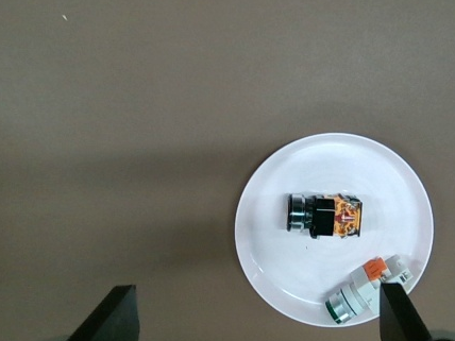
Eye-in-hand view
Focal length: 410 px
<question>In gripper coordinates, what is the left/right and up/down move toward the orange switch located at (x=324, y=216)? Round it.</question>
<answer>The gripper should go 0.05 metres right and 0.03 metres down.</answer>
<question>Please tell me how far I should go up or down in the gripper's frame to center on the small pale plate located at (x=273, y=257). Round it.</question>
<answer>Shift 0.08 metres down.</answer>
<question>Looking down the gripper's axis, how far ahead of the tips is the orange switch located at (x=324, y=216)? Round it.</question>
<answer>Roughly 0.20 metres.</answer>
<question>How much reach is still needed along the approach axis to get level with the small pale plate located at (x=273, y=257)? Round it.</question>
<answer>Approx. 0.23 metres.</answer>
